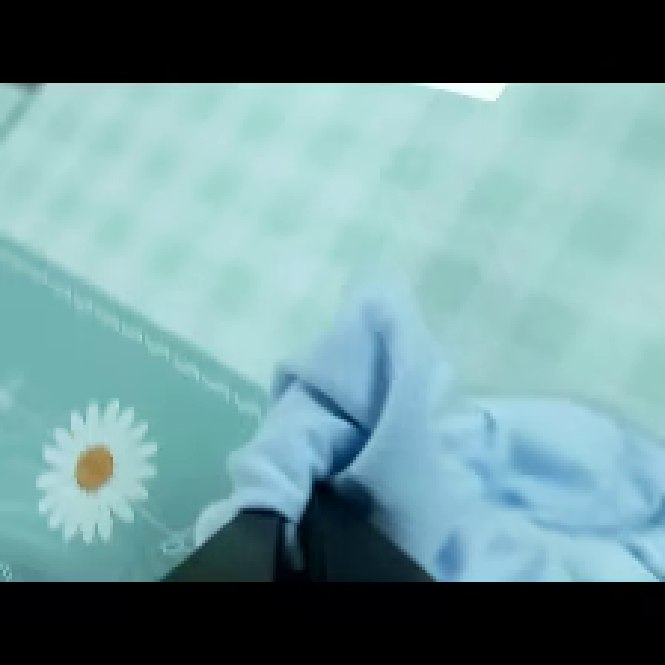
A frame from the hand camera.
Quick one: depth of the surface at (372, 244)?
518 millimetres

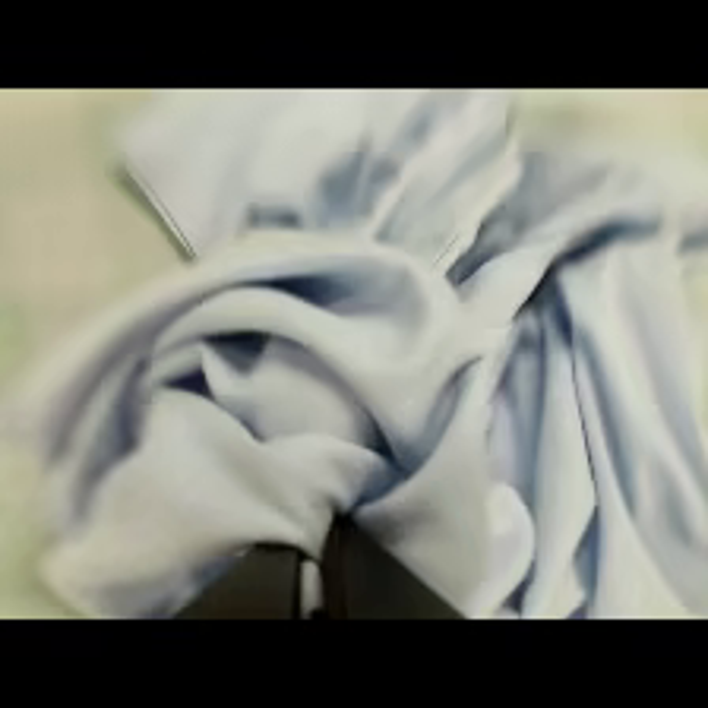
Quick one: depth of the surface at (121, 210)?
315 millimetres

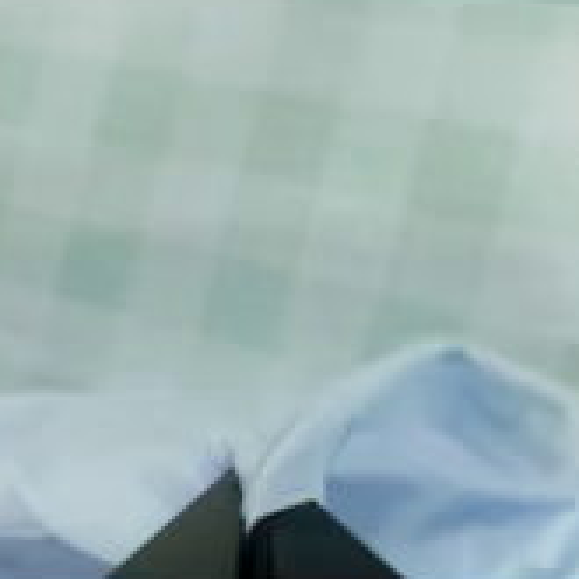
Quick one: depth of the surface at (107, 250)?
401 millimetres

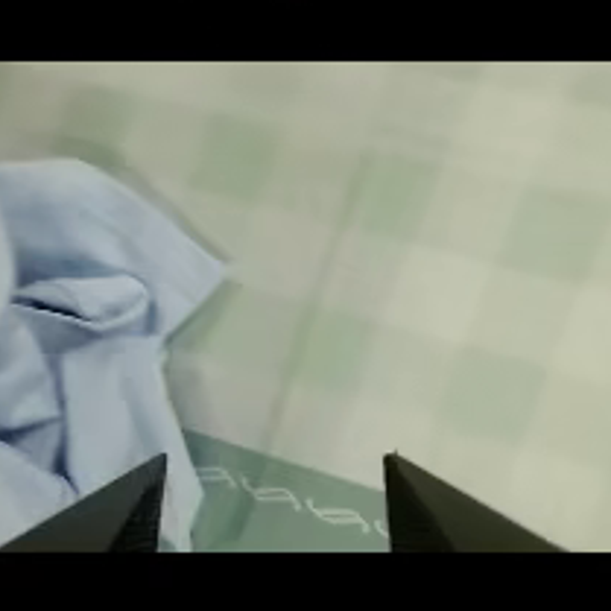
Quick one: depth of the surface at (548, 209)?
319 millimetres

